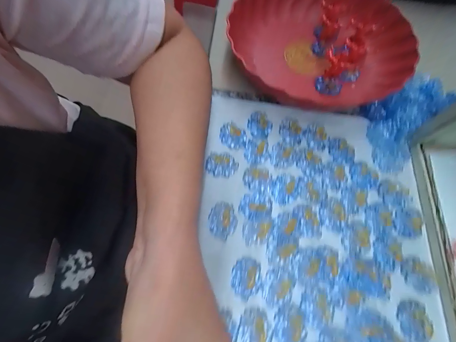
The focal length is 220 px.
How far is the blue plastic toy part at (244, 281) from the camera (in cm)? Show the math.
Edges: (246, 256), (246, 300)
Actual size ≈ 4.5 cm
Size in pixels = 300 − 256 = 44 px
Depth = focal length × actual size / size in pixels = 220 × 4.5 / 44 = 22.5 cm
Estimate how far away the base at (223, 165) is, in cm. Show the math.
Edges: (205, 165), (238, 165)
Actual size ≈ 4.1 cm
Size in pixels = 238 − 205 = 33 px
Depth = focal length × actual size / size in pixels = 220 × 4.1 / 33 = 27.3 cm
